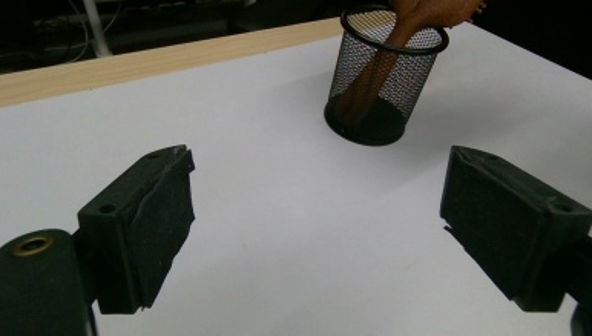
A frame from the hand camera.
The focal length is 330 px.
| d(the cup seen at [385, 80], the spot at [391, 103]) (cm) | 2.4 |
| d(the spot at [333, 98], the spot at [183, 171]) (cm) | 23.7 |
| d(the spot at [72, 106], the spot at [204, 296]) (cm) | 22.8 |
